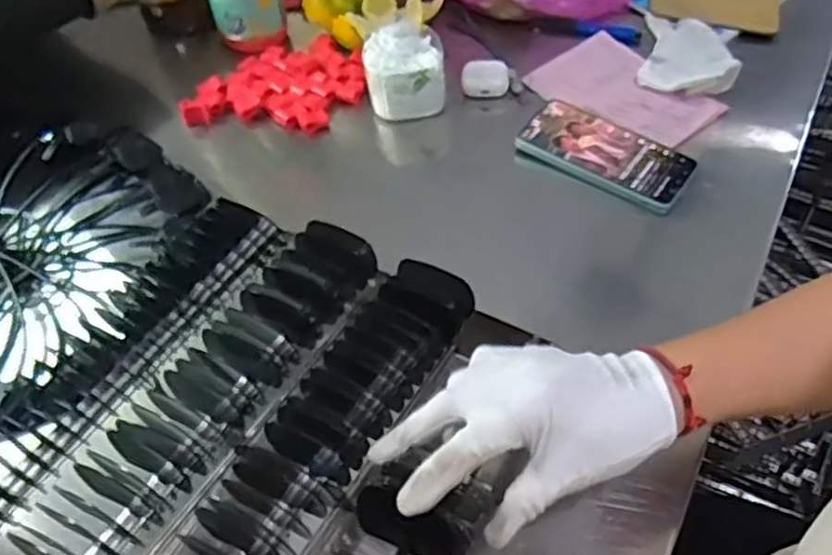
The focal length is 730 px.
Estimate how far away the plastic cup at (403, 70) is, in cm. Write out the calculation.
Opposite edges: (403, 17), (403, 123)
True size ~ 10.4 cm
Size in the image = 123 - 17 = 106 px
Distance = focal length * true size / size in the image = 730 * 10.4 / 106 = 71.6 cm
